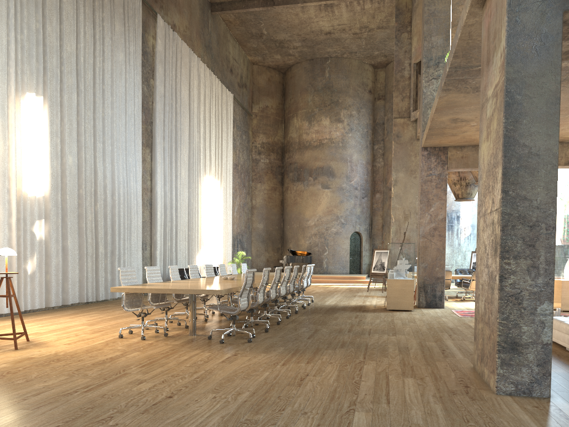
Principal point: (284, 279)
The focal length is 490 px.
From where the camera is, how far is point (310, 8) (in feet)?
66.8

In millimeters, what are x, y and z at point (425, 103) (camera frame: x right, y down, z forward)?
(3367, -4198, 11627)

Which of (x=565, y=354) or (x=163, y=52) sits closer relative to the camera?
(x=565, y=354)

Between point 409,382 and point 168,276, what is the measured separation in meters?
12.5

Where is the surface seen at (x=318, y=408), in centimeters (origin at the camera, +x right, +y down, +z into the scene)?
(27, 102, 384)

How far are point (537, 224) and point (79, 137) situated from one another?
34.0ft

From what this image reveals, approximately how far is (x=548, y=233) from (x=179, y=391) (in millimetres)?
3460

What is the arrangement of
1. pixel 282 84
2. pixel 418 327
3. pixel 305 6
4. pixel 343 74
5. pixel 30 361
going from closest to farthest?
pixel 30 361, pixel 418 327, pixel 305 6, pixel 343 74, pixel 282 84

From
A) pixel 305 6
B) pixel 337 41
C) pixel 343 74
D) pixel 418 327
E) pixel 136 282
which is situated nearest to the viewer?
pixel 136 282

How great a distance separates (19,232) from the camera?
9.52 m

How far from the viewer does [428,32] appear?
37.9 feet

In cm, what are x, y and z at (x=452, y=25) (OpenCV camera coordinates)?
(498, -752, 1448)

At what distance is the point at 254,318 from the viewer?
31.3 feet

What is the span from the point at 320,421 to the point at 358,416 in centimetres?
32

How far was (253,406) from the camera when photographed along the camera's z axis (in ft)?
12.7

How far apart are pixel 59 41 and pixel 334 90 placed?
17.1m

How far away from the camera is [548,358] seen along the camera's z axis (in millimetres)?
4200

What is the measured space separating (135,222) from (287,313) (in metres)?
6.02

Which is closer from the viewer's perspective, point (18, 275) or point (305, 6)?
point (18, 275)

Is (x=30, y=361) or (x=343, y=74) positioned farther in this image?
(x=343, y=74)

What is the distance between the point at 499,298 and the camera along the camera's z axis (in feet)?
14.0

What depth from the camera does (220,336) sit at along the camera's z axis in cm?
735

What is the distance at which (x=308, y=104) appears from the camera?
25.7 meters
